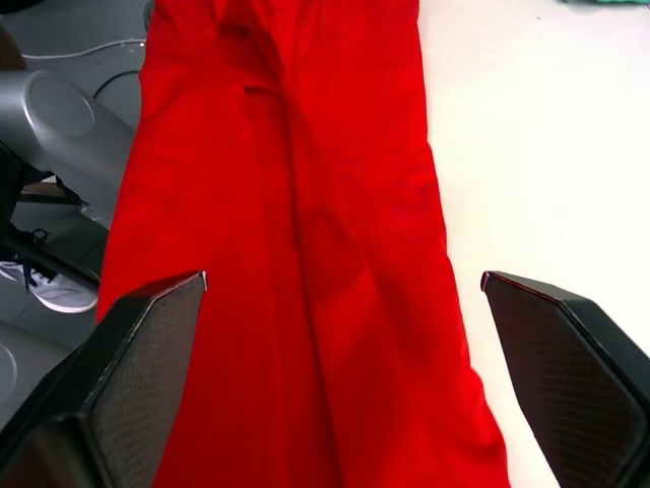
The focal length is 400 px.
(1) Say the depth of the spot at (438,409).
A. 22.3 cm
B. 14.5 cm
Solution: B. 14.5 cm
(2) Estimate the distance that separates the spot at (438,409) and the spot at (237,204).
A. 6.2 cm
B. 12.1 cm
Solution: B. 12.1 cm
(3) I need to know which is nearer the camera, the spot at (237,204) or the spot at (429,355).
A. the spot at (429,355)
B. the spot at (237,204)
Solution: A. the spot at (429,355)
(4) distance camera the spot at (290,249)
A. 17.9 cm
B. 26.9 cm
Solution: A. 17.9 cm
(5) Work out how far the spot at (19,85) is from the camera's viewpoint.
A. 33.5 cm
B. 69.0 cm
Solution: A. 33.5 cm
(6) If you measured straight from the spot at (314,228) to the spot at (429,355) with a ruler, what would you get?
A. 7.2 cm
B. 5.0 cm
Solution: A. 7.2 cm
